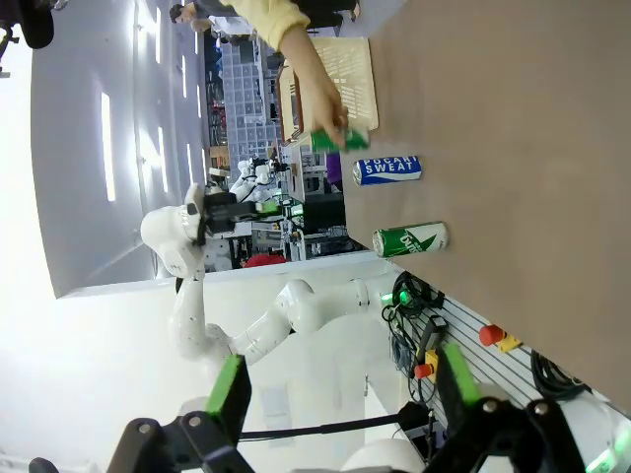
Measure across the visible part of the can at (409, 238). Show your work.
Real size ≈ 4.9 cm
Endpoints: (408, 225), (412, 253)
Size in the image = √((412 - 408)² + (253 - 225)²) = 28 px
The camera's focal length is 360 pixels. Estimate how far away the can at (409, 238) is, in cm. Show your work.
Depth = focal length × real size / size in the image = 360 × 4.9 / 28 = 63.0 cm
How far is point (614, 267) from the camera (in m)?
0.282
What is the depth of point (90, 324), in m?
1.877
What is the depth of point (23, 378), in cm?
181.6
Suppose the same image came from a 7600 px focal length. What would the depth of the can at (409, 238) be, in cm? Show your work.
Depth = focal length × real size / size in the image = 7600 × 4.9 / 28 = 1330.0 cm
